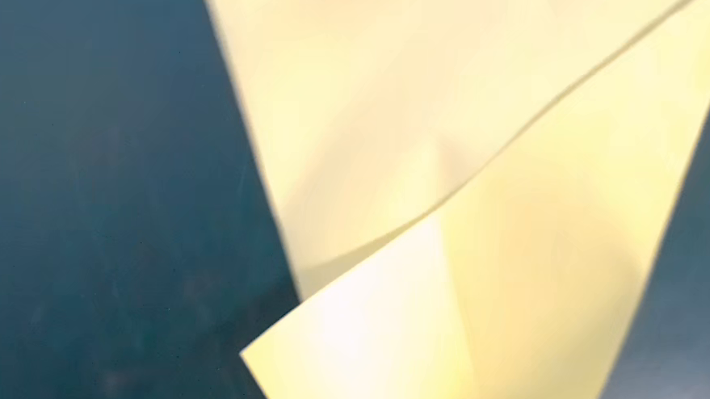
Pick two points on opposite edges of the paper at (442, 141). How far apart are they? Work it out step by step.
True size: about 11.1 cm
Opposite edges: (227, 64), (666, 223)
Size in the image = sqrt((666 - 227)^2 + (223 - 64)^2) = 467 px
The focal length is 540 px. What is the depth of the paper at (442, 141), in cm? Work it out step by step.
Distance = focal length * true size / size in the image = 540 * 11.1 / 467 = 12.8 cm
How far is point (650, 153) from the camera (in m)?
0.129
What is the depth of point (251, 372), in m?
0.116
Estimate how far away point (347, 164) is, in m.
0.126
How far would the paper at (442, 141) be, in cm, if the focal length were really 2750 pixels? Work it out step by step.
Distance = focal length * true size / size in the image = 2750 * 11.1 / 467 = 65.4 cm
